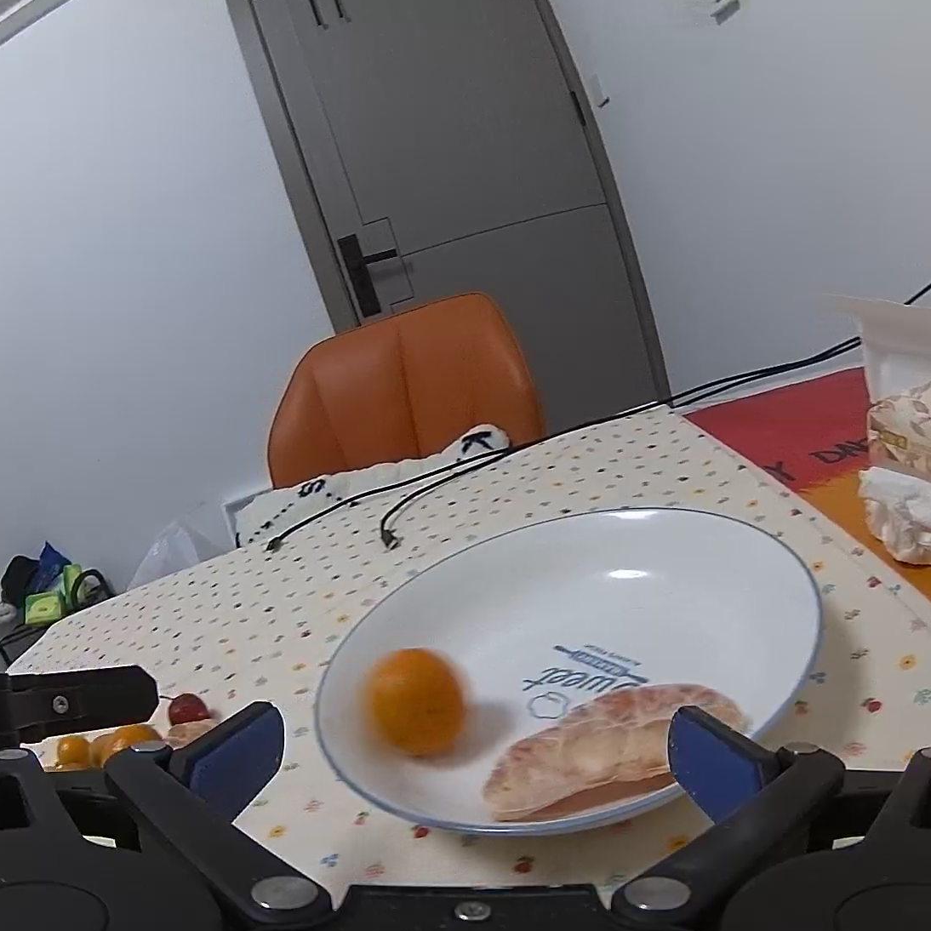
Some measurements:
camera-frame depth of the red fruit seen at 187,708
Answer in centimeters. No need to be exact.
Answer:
Approximately 33 cm
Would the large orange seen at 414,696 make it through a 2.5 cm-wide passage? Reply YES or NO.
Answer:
NO
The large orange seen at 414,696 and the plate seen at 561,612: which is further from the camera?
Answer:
The plate
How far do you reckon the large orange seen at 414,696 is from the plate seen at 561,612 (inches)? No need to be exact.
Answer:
Approximately 4 in
